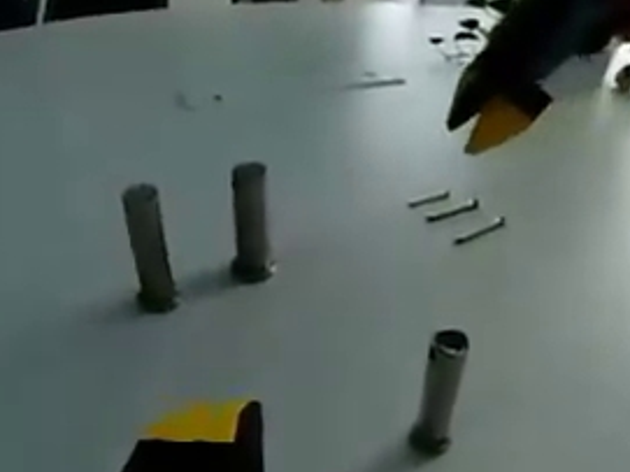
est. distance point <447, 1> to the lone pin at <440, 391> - 67.5 inches
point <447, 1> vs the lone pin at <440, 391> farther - point <447, 1>
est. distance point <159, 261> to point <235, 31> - 25.4 inches
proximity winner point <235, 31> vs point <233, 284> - point <233, 284>
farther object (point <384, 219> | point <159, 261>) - point <384, 219>
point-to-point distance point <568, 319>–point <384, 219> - 5.6 inches
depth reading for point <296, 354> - 9.5 inches
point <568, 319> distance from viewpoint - 10.1 inches
